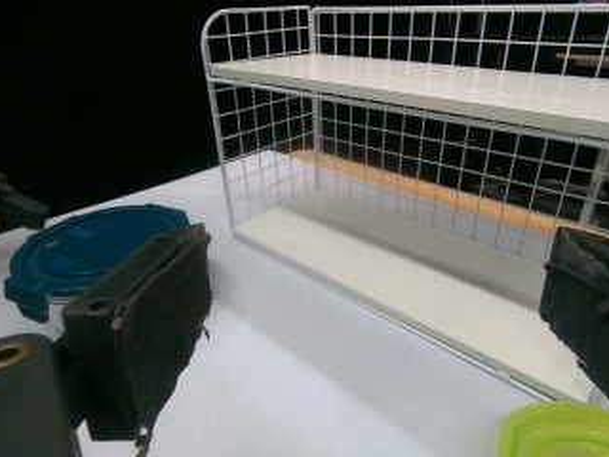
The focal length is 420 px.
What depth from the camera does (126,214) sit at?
426mm

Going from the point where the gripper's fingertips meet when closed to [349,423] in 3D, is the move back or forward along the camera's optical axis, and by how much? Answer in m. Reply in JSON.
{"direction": "forward", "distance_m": 0.170}

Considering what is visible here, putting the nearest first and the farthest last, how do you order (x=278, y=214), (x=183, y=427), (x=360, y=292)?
(x=183, y=427), (x=360, y=292), (x=278, y=214)

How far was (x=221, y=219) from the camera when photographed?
560 millimetres

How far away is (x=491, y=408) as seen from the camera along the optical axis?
283 millimetres

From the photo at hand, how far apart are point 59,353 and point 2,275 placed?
0.49m

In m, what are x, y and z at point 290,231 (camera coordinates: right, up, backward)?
(-0.016, -0.003, -0.494)

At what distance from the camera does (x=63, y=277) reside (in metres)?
0.34

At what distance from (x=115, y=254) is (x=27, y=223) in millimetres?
126

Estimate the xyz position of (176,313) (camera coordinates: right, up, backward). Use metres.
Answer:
(-0.025, -0.016, -0.082)

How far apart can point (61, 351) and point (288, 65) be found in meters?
0.40

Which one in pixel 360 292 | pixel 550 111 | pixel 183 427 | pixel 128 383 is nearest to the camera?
pixel 128 383

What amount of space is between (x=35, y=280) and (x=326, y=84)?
0.909 ft

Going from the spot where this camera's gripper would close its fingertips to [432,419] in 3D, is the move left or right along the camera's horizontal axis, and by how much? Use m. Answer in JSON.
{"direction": "right", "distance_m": 0.072}

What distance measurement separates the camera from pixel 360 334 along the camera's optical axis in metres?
0.36

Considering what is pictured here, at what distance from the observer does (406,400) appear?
0.967 ft

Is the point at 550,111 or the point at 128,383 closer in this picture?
the point at 128,383

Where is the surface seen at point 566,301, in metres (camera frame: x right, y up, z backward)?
(0.053, -0.015, -0.079)

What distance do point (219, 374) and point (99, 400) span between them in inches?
10.75

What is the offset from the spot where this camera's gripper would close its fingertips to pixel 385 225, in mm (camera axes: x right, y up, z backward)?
(81, 10, -383)

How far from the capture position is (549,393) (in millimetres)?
280

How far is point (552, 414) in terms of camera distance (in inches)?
8.19

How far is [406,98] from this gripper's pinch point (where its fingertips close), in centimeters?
19.9

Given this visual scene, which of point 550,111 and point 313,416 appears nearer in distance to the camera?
point 550,111

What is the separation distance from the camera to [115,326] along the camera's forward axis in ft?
0.21

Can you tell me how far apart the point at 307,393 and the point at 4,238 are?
0.45 metres

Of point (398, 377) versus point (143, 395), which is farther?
point (398, 377)
